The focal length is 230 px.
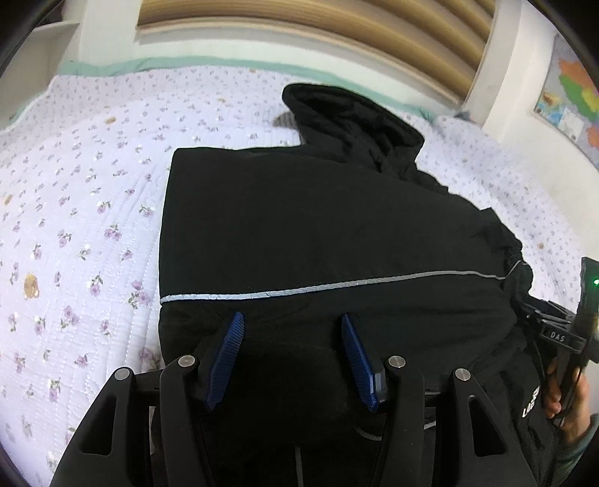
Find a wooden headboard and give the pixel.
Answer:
(306,14)

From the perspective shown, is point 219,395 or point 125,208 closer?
point 219,395

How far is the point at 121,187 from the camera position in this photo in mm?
174

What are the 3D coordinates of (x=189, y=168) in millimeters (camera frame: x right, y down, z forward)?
(-87, -74, 170)

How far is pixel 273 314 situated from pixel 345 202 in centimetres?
10.3

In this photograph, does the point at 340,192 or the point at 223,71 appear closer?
the point at 340,192

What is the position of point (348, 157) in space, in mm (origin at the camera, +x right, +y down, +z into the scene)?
(71, -127, 275)

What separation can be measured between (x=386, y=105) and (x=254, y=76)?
47.8cm

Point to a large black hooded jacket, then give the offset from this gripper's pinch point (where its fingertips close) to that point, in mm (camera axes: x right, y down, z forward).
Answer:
(300, 232), offset (4, -50, 22)

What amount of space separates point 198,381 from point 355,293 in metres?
0.103

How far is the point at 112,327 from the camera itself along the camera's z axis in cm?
11.1

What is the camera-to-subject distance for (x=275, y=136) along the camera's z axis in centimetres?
29.7

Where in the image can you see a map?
[569,105]

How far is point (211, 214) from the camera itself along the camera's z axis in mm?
150

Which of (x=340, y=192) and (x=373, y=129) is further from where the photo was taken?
(x=373, y=129)

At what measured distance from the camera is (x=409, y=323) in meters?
0.136

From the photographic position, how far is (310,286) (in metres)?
0.136

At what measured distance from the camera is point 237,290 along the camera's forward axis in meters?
0.127

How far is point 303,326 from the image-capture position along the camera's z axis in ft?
0.408

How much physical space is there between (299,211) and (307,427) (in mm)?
135
